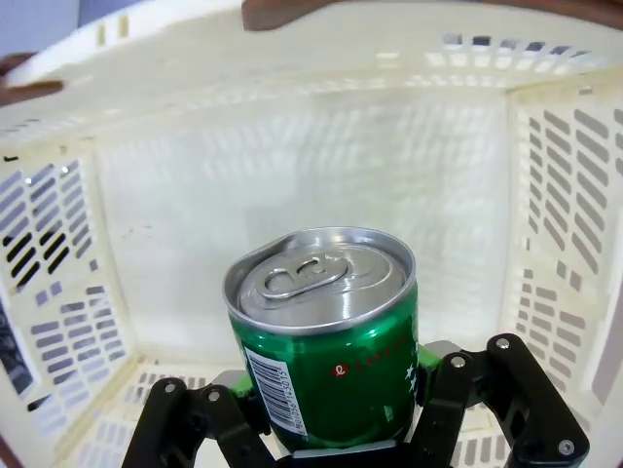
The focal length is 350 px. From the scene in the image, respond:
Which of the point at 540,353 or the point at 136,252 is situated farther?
the point at 136,252

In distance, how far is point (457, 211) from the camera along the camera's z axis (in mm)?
257

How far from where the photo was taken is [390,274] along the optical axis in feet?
0.35

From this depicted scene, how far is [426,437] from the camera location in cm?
7.4

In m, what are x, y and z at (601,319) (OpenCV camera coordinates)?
(0.152, 0.042, 0.137)

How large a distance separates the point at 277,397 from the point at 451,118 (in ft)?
0.74

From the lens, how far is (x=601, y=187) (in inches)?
5.27

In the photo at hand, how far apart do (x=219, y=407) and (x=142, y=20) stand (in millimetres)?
110

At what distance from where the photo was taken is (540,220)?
205 mm

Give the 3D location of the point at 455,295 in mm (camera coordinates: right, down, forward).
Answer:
(120, 47, 277)

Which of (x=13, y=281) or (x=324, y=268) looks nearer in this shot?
(x=324, y=268)

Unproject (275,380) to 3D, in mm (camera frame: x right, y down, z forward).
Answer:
(-10, 41, 97)

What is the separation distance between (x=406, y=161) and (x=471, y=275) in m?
0.11

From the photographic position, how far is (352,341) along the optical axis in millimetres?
91

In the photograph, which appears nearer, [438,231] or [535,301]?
[535,301]

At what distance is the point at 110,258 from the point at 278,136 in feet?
0.66

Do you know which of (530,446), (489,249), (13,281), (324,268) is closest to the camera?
(530,446)

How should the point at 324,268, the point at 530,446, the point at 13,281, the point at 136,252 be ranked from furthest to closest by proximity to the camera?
the point at 136,252 → the point at 13,281 → the point at 324,268 → the point at 530,446

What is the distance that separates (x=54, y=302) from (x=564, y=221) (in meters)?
0.37

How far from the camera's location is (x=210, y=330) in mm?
315

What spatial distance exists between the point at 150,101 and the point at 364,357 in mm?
171

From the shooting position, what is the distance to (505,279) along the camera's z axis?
0.872ft

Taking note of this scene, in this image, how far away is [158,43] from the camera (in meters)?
0.08
